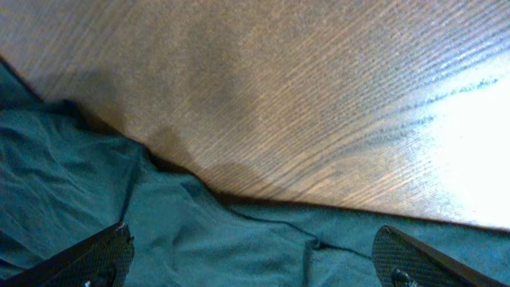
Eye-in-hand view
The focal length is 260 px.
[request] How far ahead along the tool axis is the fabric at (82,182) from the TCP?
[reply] 0.115 m
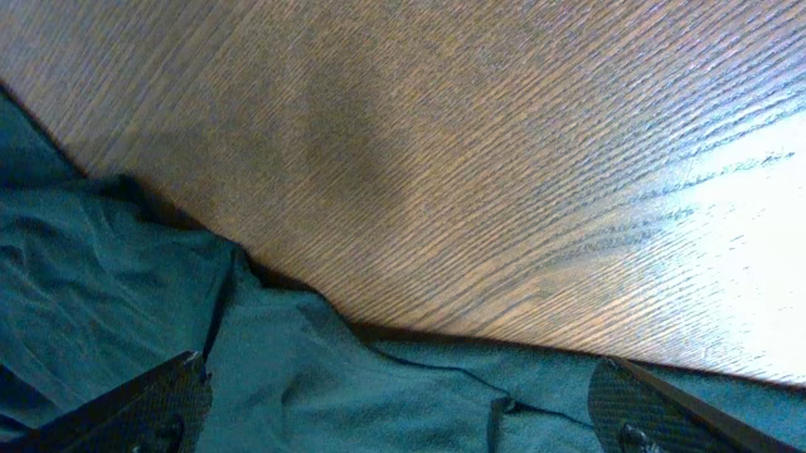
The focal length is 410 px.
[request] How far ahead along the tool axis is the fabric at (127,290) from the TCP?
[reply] 0.117 m
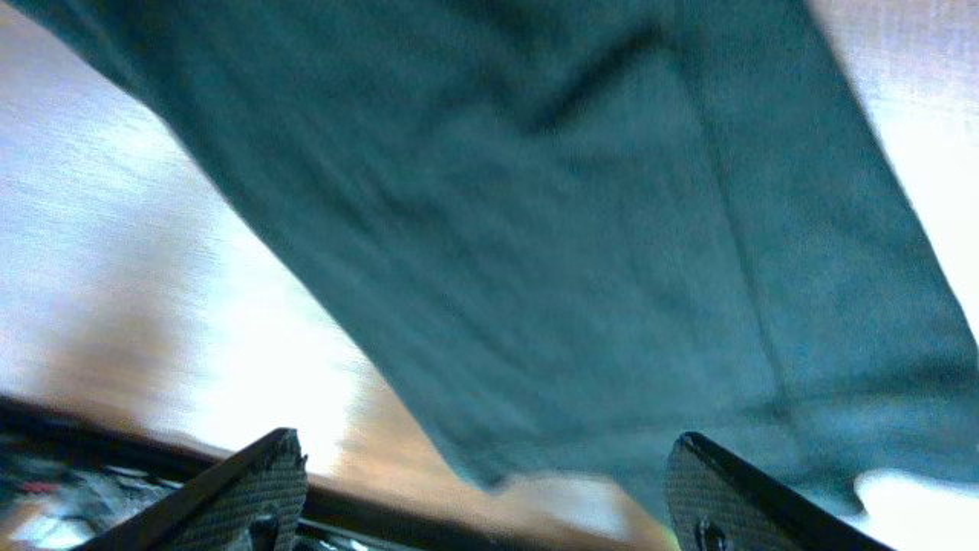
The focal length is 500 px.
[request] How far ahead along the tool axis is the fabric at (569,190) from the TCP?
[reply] 0.086 m
